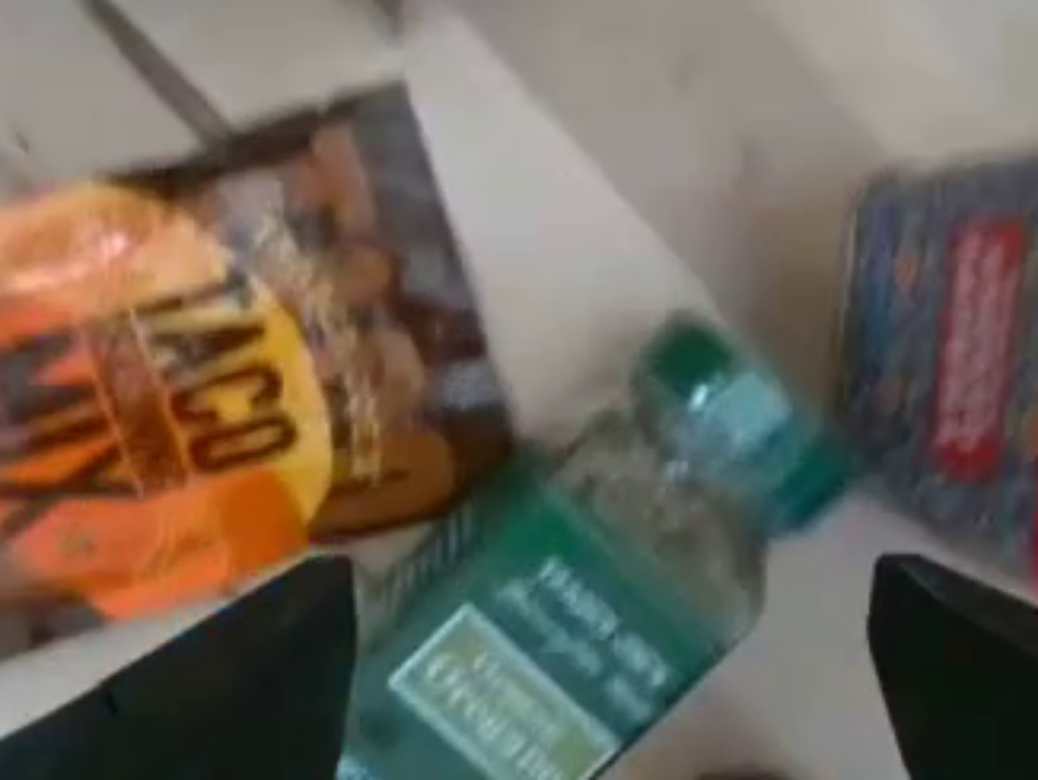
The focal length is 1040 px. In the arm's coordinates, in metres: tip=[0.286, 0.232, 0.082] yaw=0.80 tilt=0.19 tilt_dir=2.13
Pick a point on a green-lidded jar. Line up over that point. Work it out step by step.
Green-lidded jar: at (555, 631)
Going straight down, the gripper lands at: (588, 484)
Error right in the picture ≈ -0.005 m
Error up in the picture ≈ -0.022 m
Picture right, in the arm's axes = (cos(yaw), sin(yaw)) = (cos(0.80), sin(0.80)) = (0.697, 0.717)
Picture up, in the arm's axes = (-sin(yaw), cos(yaw)) = (-0.717, 0.697)
Move = error right × picture right + error up × picture up = -0.005 × (0.697, 0.717) + (-0.022) × (-0.717, 0.697) = (0.012, -0.019) m
Target = tip + move = (0.286, 0.232) + (0.012, -0.019) = (0.298, 0.213) m
Distance to move = √(0.012² + (-0.019)²) = 0.022 m
Lined up already (within 0.02 m)? 0.022 ≥ 0.02, so no
